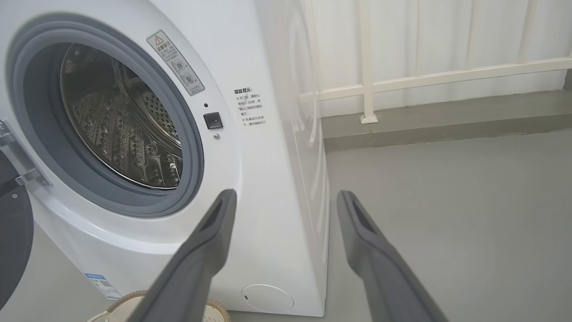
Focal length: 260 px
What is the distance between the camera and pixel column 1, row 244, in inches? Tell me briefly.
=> From the lens, pixel column 1, row 244 is about 15.6 in away.
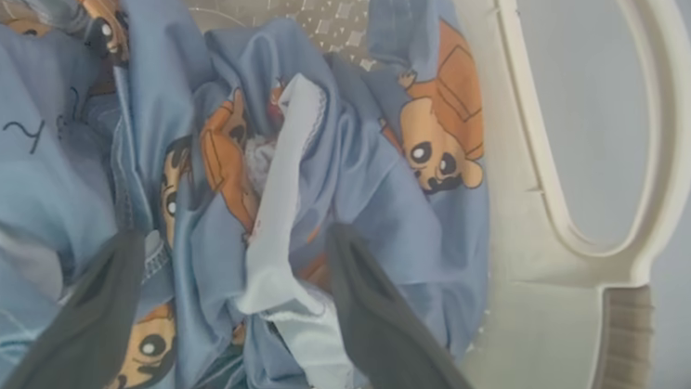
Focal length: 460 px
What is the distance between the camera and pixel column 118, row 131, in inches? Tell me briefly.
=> From the lens, pixel column 118, row 131 is about 5.7 in away.
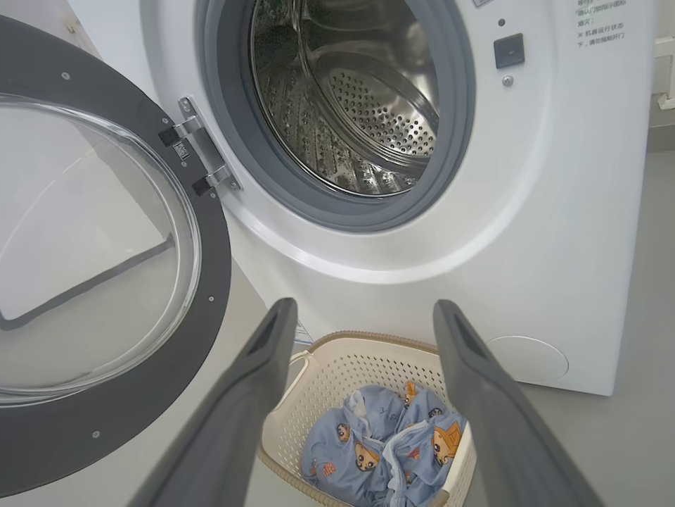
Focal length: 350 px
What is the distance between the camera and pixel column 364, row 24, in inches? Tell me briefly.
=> From the lens, pixel column 364, row 24 is about 22.8 in away.
